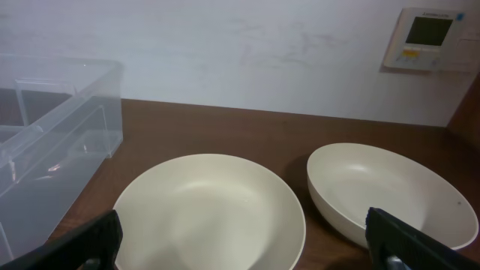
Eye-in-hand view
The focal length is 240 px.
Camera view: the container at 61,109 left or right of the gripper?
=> left
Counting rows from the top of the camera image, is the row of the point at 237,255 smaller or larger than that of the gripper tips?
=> larger
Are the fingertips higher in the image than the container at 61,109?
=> no
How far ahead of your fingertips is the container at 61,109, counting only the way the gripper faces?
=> 159 mm
